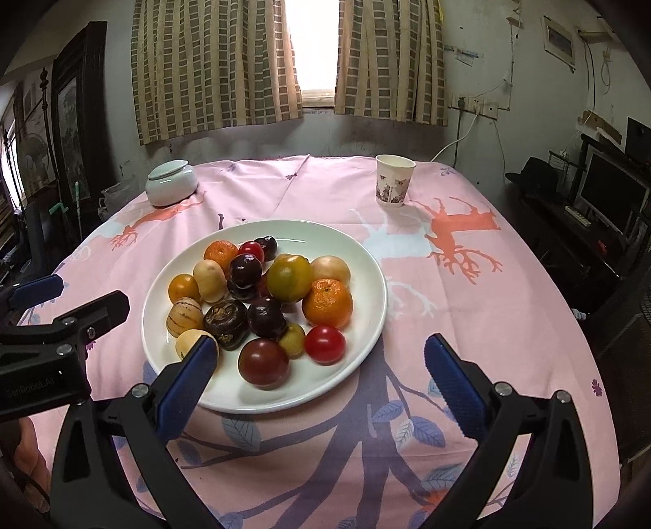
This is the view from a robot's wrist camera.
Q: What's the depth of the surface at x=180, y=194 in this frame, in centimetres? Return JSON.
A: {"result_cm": 50}
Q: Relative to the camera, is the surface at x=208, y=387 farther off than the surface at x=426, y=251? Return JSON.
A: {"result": false}
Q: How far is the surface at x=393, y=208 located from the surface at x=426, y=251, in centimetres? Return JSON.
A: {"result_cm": 13}
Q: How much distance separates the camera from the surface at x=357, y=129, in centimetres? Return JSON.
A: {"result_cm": 99}
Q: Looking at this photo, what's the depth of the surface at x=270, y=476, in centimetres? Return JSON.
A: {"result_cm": 13}
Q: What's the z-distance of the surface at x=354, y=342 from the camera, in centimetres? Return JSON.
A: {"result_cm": 21}
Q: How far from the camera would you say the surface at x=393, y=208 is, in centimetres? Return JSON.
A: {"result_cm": 42}
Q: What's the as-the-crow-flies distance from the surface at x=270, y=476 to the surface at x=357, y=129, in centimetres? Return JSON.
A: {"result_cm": 117}
